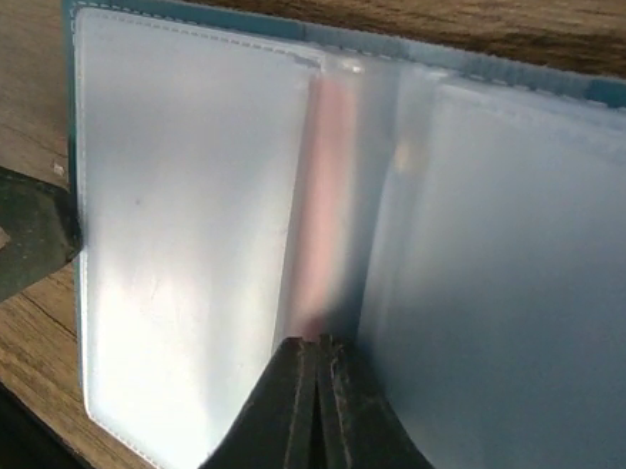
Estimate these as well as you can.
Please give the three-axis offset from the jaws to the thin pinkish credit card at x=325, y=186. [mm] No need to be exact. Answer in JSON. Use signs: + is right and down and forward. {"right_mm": 1, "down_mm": -31, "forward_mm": 9}
